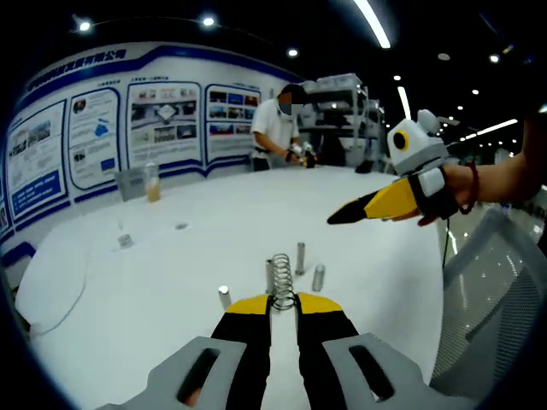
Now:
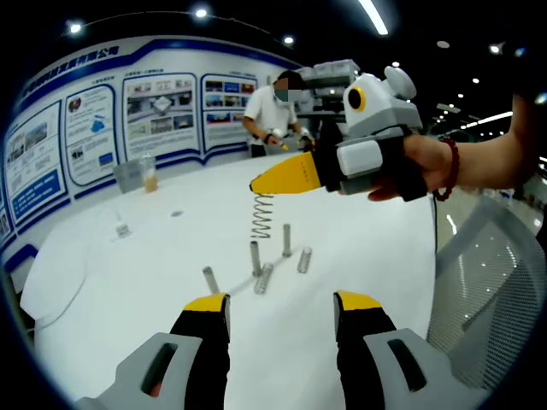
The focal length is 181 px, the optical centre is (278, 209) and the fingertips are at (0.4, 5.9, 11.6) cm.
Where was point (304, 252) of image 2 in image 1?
[317, 270]
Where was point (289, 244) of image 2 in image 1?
[302, 262]
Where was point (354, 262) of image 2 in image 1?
[366, 280]
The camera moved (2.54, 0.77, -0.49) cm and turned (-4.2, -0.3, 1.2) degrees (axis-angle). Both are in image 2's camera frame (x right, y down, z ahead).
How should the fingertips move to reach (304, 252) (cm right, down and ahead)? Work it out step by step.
Match in image 1: (317, 270)
Lens distortion: too large to triangulate
Depth: about 29.1 cm
Right of the camera: about 4.4 cm
Down from the camera: about 7.1 cm
From the fingertips = (right, down, depth) - fingertips = (4.4, 7.1, 29.1) - (0.4, 5.9, 11.6) = (4.0, 1.2, 17.5) cm
Between the fingers? no
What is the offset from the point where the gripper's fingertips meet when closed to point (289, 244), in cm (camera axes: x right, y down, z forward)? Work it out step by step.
Match in image 1: (302, 262)
Lens distortion: too large to triangulate
Depth: about 29.1 cm
Right of the camera: about 1.8 cm
Down from the camera: about 5.8 cm
From the fingertips = (right, down, depth) - fingertips = (1.8, 5.8, 29.1) - (0.4, 5.9, 11.6) = (1.4, -0.1, 17.5) cm
Between the fingers? no
